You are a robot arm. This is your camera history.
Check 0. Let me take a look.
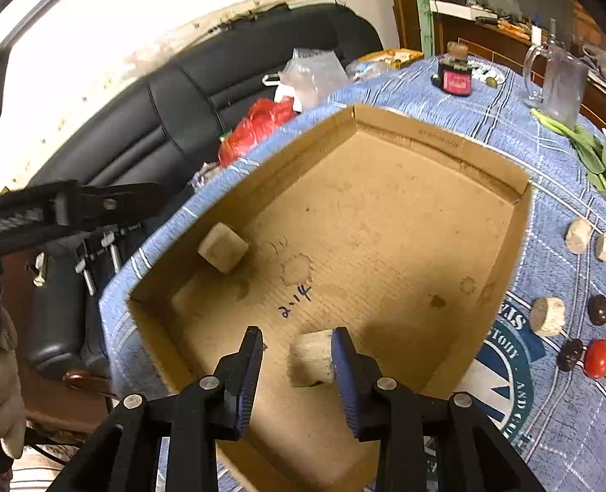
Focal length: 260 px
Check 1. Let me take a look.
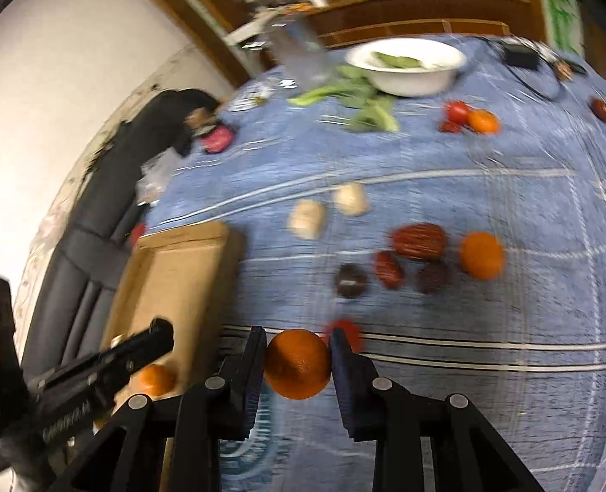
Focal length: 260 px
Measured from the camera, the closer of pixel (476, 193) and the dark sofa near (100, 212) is pixel (476, 193).
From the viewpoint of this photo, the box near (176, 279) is 30.4 cm away.
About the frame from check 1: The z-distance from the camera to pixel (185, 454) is 4.2 cm.
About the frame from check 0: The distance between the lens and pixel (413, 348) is 14.4 cm.
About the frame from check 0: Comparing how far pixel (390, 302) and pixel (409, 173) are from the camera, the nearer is pixel (390, 302).
